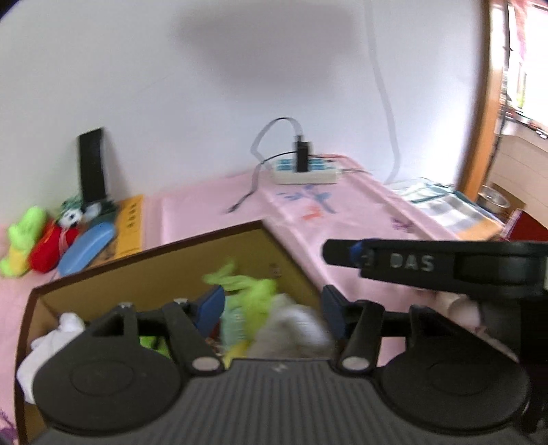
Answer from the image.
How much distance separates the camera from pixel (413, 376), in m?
About 0.050 m
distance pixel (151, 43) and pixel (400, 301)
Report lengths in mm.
About 667 mm
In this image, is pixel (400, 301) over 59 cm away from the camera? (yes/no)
No
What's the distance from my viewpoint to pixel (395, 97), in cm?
About 73.0 cm
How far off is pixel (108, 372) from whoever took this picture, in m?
About 0.045 m
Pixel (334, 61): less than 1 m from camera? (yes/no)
Yes
